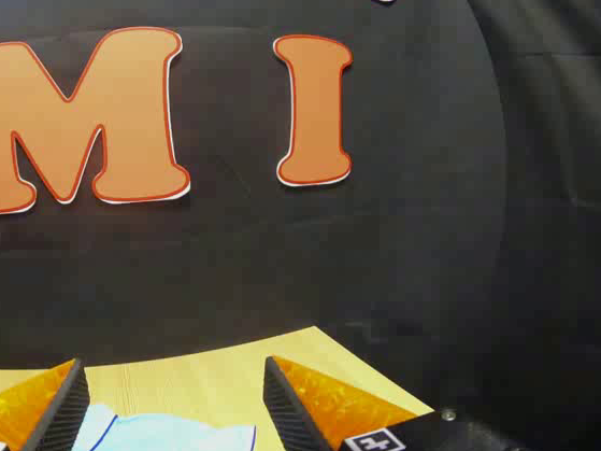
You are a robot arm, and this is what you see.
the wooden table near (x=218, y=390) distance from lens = 21.2 inches.
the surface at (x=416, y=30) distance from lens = 27.4 inches.
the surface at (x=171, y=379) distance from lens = 21.8 inches.
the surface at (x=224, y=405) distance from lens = 19.6 inches.
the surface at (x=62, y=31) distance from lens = 13.8 inches.
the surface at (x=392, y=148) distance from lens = 28.3 inches.
